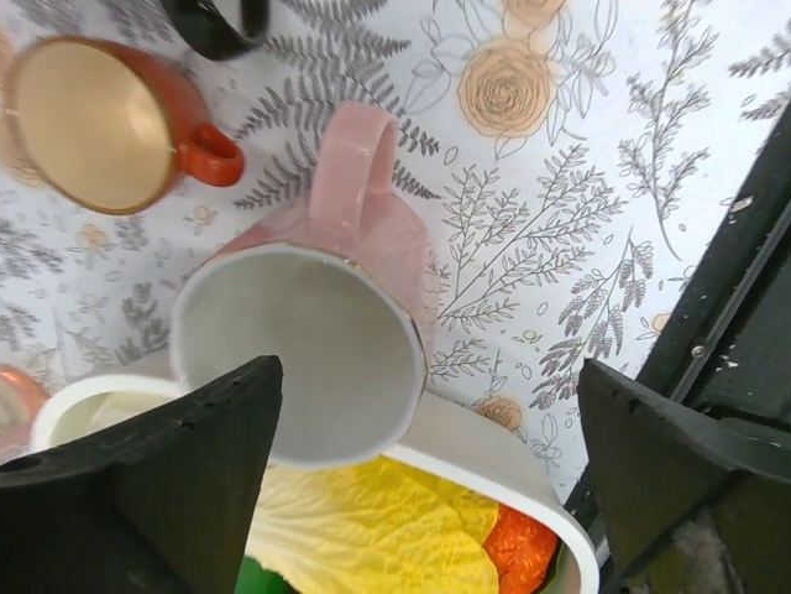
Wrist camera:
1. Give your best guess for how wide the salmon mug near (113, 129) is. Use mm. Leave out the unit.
69
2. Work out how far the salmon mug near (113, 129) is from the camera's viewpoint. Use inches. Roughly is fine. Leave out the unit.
8
